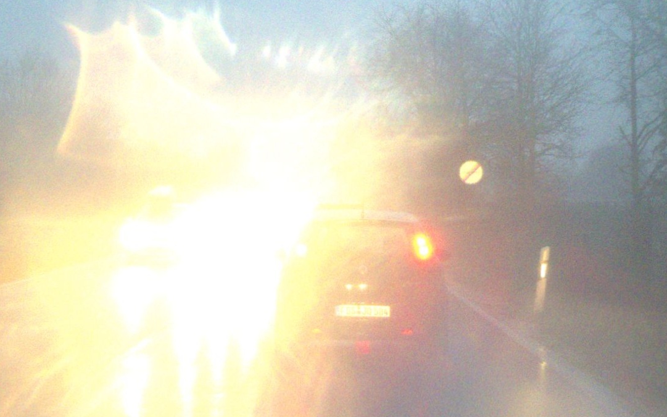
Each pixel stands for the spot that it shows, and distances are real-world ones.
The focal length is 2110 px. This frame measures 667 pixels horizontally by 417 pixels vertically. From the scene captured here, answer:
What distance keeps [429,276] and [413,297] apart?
0.94ft

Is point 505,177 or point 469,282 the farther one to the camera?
point 505,177

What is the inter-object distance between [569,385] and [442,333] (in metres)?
10.2

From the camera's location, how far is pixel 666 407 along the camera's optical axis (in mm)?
16481

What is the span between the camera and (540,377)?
2903 cm

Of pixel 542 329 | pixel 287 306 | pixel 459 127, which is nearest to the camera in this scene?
pixel 287 306

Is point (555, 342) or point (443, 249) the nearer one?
point (443, 249)

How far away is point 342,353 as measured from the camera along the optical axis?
1922 cm

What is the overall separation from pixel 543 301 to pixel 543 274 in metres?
0.38

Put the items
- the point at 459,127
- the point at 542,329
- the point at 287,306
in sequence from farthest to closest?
the point at 459,127, the point at 542,329, the point at 287,306

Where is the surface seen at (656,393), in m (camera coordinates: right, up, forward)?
(2.77, -1.57, 18.09)

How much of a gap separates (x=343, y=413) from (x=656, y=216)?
26.6m

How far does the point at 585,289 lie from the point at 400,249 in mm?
10287

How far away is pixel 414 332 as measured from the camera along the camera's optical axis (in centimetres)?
1917

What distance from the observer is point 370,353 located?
1918 cm

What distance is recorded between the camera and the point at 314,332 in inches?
755

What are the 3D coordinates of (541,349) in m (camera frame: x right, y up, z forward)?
(2.87, -1.93, 29.11)

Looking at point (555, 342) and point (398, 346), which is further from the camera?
point (555, 342)

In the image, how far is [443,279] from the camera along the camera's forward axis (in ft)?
62.8

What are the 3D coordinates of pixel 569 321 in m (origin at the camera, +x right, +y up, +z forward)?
(3.26, -1.55, 29.09)

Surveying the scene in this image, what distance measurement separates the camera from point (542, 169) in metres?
52.2

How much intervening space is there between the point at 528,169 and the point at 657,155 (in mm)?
7621

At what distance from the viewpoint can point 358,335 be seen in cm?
1915
